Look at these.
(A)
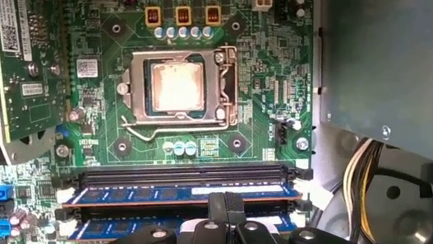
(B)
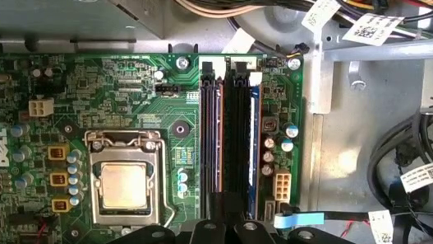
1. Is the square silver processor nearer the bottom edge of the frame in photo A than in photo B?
no
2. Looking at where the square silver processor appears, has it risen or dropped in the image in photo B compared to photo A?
dropped
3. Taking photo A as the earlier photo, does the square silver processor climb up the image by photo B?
no
